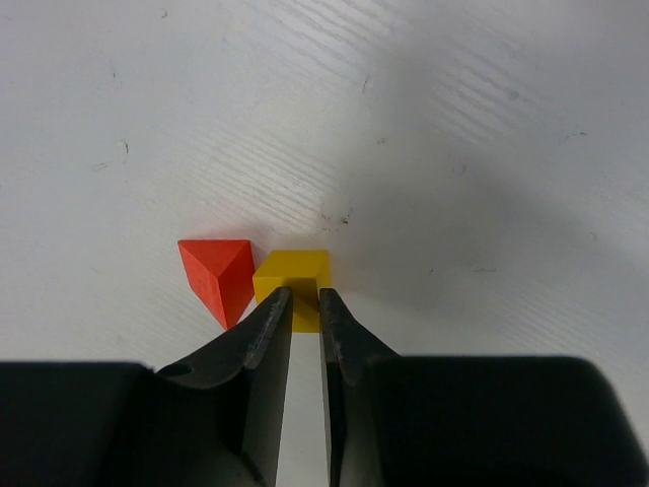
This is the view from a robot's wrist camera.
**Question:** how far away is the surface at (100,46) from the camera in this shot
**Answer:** Estimated at 14.7cm.

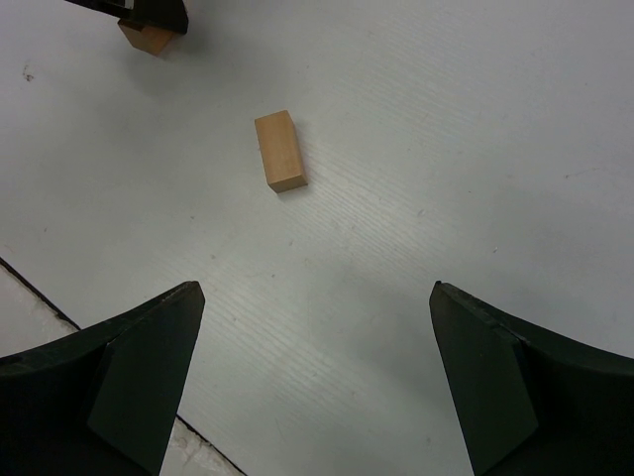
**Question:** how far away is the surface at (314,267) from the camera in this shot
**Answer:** Estimated at 27.6cm.

